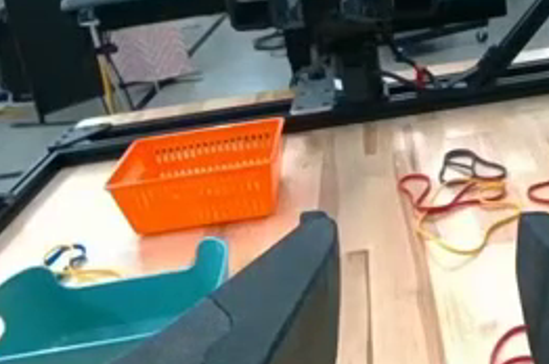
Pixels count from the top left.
Question: As a diptych made by cutting this image in two, which panel shows the part of the teal basket at column 66, row 327, right or left?
Answer: Left

Question: Taking max over x of the image's centre point and the teal basket at column 66, row 327, which would be picked, the centre or the object?
Answer: The centre

